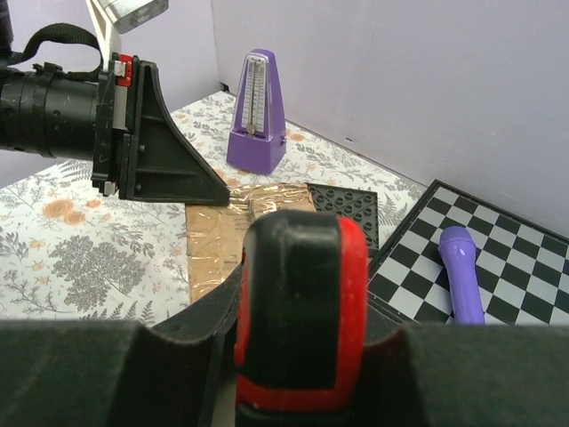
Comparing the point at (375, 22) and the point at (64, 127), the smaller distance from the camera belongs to the point at (64, 127).
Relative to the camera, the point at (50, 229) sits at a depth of 54 cm.
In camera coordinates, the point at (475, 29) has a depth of 50 cm.
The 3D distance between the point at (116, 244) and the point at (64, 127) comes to 33 cm.
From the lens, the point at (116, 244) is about 53 cm away.
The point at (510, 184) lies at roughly 59 cm from the camera.
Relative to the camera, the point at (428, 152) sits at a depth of 65 cm.
